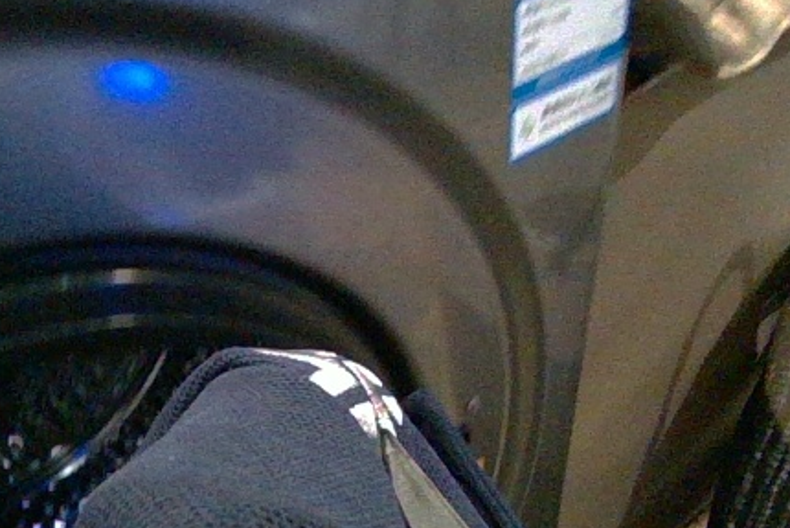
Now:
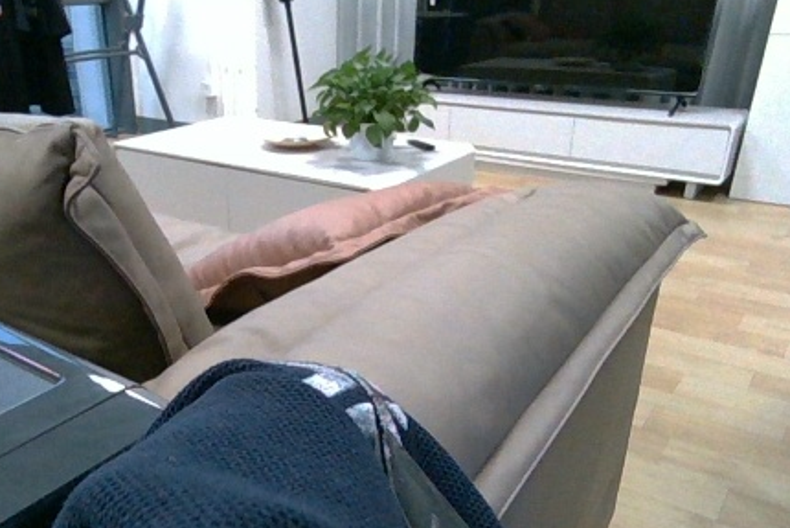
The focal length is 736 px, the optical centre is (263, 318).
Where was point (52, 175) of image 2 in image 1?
out of view
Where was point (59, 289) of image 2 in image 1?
out of view
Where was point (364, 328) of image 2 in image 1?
out of view
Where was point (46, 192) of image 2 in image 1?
out of view
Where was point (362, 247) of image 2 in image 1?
out of view
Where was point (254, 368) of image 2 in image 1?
on the gripper
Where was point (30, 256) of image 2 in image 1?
out of view
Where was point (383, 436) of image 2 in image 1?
on the gripper
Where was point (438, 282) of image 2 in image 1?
out of view
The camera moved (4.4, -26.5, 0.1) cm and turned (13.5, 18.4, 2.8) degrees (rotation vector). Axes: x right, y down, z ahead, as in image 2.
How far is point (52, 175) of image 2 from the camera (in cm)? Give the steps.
In image 1: out of view, so can't triangulate
Depth by eye ≈ 60.0 cm
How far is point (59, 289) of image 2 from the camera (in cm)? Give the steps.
In image 1: out of view, so can't triangulate
Depth by eye ≈ 66.4 cm
